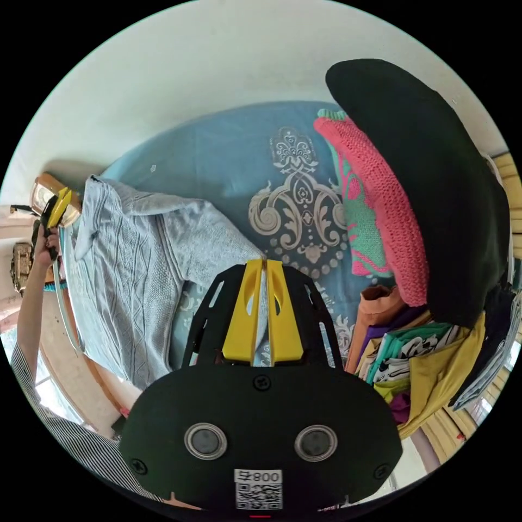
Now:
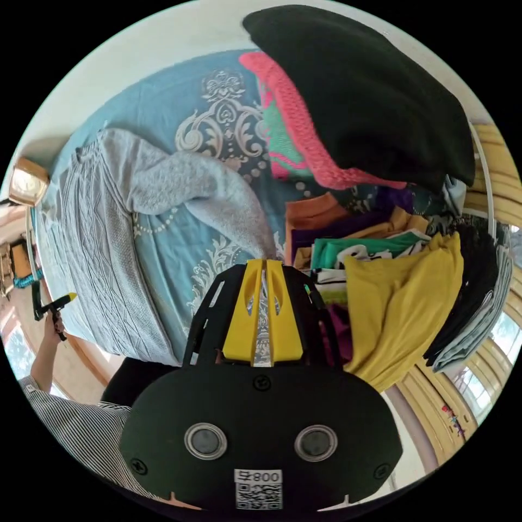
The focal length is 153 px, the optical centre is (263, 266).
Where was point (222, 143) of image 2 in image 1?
[301, 228]
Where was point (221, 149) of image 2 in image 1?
[301, 236]
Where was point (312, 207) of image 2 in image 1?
[385, 304]
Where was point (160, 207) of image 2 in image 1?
hidden
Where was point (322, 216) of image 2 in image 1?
[390, 310]
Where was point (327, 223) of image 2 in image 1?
[393, 315]
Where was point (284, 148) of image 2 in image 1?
[370, 252]
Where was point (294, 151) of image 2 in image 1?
[379, 257]
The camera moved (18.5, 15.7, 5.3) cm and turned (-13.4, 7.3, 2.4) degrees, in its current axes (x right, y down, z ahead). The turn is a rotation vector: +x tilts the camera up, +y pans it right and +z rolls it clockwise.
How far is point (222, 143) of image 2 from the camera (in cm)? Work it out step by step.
Match in image 1: (301, 228)
Lens distortion: too large to triangulate
Depth: about 38.2 cm
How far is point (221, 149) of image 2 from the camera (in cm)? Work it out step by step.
Match in image 1: (301, 236)
Lens distortion: too large to triangulate
Depth: about 38.9 cm
